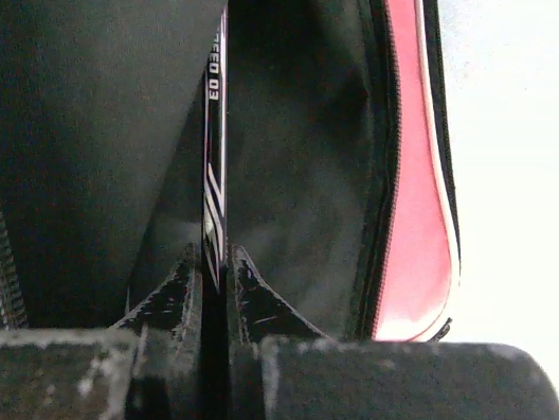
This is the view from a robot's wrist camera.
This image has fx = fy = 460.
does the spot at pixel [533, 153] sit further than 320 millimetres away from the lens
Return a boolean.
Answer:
false
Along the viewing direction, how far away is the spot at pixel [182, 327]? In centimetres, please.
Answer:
About 8.2 centimetres from the camera.
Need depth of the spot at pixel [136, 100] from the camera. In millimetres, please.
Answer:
Approximately 149 millimetres.
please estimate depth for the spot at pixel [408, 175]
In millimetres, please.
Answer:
207 millimetres or so.
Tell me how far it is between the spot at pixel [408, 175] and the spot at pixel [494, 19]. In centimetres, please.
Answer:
They're about 9.6 centimetres apart.
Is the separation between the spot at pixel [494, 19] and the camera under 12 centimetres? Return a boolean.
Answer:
false
